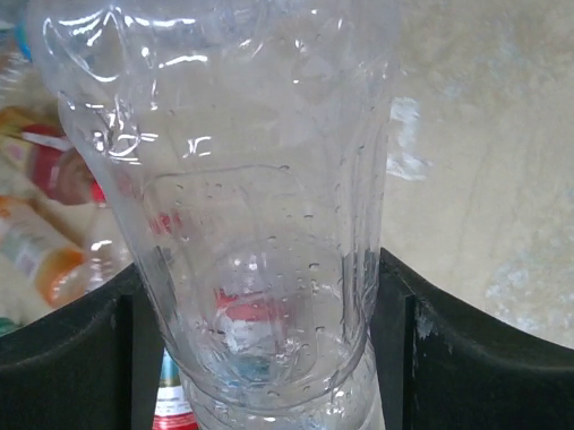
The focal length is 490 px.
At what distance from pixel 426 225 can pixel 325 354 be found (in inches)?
9.66

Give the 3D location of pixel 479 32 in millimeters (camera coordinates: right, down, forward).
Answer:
(127, -121, 321)

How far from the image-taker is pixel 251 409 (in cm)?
12.4

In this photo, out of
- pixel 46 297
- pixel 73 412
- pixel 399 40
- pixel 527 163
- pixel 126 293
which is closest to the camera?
pixel 73 412

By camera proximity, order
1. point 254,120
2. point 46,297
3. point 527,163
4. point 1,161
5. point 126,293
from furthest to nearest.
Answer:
1. point 1,161
2. point 46,297
3. point 527,163
4. point 254,120
5. point 126,293

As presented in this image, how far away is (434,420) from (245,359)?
0.050m

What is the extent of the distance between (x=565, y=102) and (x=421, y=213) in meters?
0.113

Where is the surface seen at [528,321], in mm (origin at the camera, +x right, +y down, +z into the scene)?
(157, 70, 323)

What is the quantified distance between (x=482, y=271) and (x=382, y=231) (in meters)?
0.075

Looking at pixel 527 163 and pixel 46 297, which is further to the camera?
pixel 46 297

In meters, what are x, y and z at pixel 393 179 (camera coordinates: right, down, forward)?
(0.078, -0.026, 0.360)

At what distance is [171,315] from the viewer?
0.124 metres

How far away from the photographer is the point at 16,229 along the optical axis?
1.727ft

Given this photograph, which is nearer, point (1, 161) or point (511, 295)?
point (511, 295)

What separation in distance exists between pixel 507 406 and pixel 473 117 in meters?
0.301

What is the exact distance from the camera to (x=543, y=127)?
30.7 cm

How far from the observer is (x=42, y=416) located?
6.1 centimetres

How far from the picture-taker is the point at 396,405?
0.353ft

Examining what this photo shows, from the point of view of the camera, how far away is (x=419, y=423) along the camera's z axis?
0.300 feet

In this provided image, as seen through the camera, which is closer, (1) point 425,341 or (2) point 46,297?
(1) point 425,341

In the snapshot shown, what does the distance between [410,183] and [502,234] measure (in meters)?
0.070

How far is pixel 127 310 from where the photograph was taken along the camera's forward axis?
0.096m

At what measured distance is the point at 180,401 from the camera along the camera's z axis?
0.418 meters
